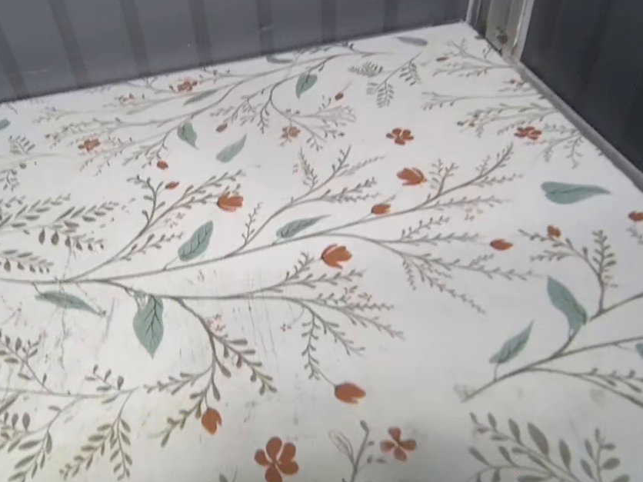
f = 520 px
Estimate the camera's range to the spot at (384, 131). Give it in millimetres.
347 millimetres

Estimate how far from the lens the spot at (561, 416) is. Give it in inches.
8.2 inches

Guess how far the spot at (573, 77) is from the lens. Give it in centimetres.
42.7 centimetres

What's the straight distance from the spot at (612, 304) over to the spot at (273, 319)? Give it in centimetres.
14.8 centimetres

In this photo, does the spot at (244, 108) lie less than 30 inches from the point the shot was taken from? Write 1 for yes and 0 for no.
1

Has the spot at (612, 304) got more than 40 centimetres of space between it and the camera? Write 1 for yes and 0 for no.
0

